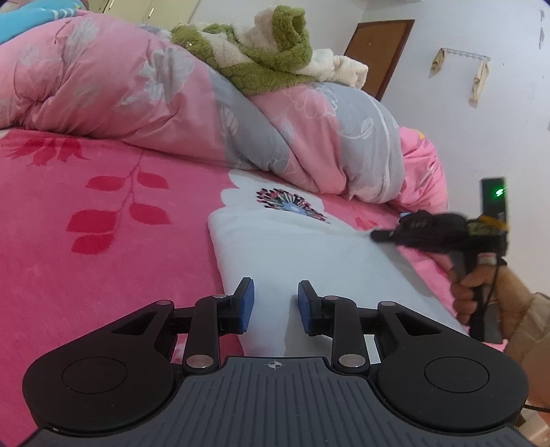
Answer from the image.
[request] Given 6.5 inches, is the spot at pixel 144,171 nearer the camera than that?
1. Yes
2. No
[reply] 2.
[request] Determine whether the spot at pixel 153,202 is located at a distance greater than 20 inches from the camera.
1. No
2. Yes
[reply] 1.
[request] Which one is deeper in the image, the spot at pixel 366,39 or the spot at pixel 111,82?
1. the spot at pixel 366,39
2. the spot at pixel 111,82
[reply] 1.
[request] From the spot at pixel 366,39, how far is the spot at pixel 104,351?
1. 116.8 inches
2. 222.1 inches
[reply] 1.
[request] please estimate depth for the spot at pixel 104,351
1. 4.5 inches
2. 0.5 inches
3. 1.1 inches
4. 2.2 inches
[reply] 4.
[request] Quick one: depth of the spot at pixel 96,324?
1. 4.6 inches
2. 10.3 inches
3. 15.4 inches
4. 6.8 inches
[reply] 1.
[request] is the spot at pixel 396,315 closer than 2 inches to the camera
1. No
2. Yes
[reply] 1.
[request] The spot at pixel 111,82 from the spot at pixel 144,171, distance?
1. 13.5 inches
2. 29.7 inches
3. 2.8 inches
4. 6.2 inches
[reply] 4.
